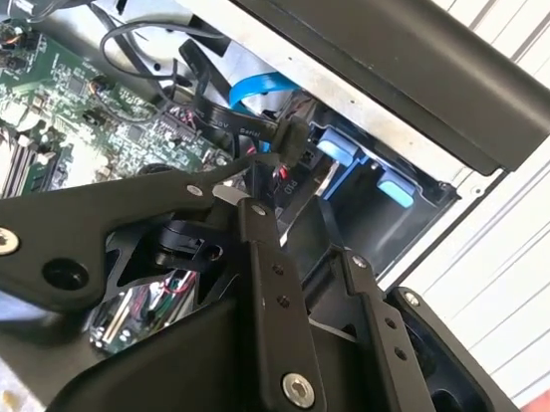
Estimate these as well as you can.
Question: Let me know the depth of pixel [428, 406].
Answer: 7.4 centimeters.

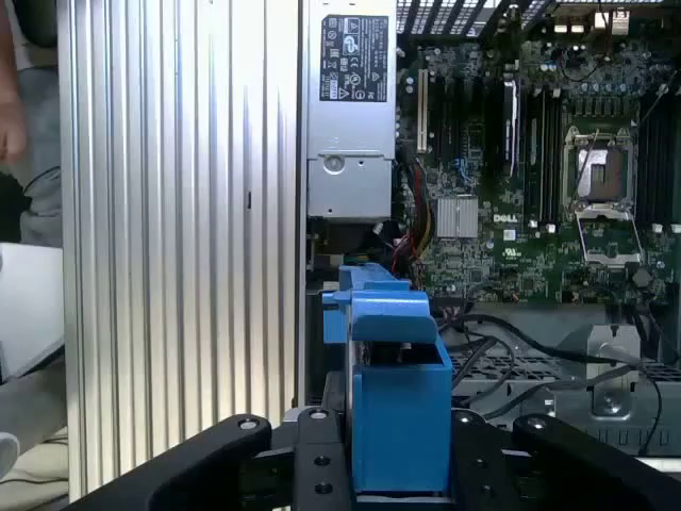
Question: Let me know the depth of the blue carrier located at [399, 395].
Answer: 9.6 centimeters.

